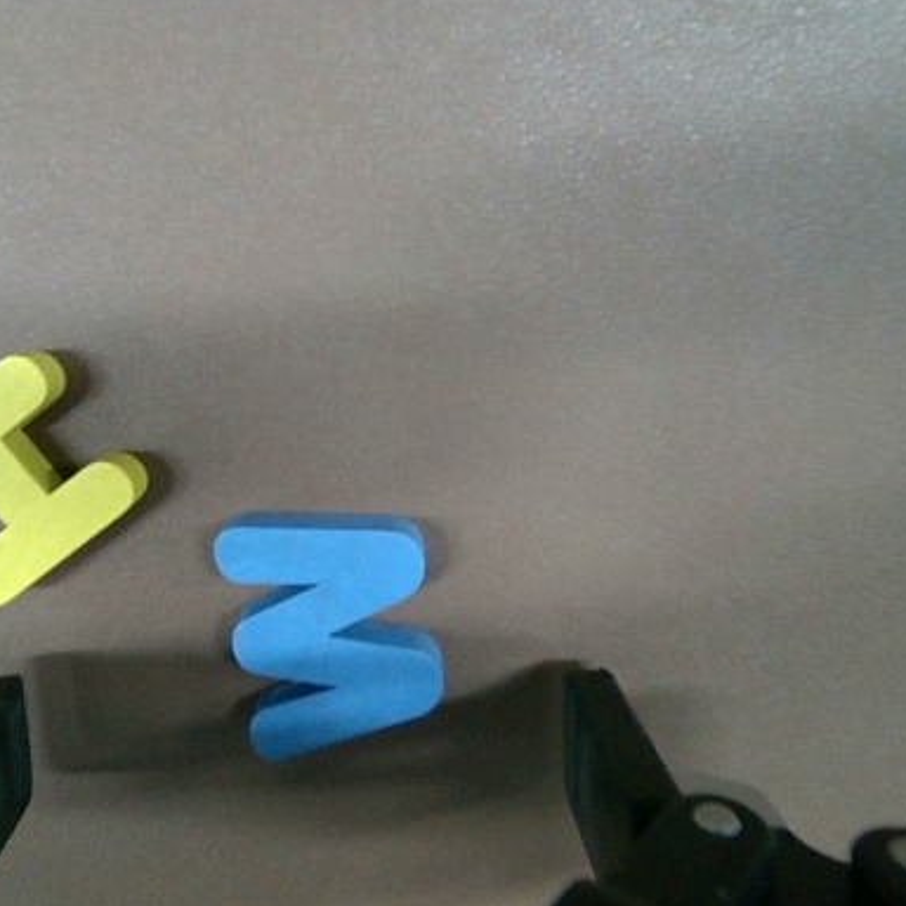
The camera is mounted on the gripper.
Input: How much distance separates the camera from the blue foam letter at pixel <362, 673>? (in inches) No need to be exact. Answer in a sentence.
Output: I'd estimate 6 inches.
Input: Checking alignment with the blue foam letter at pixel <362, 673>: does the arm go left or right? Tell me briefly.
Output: Right, as far as I can tell.
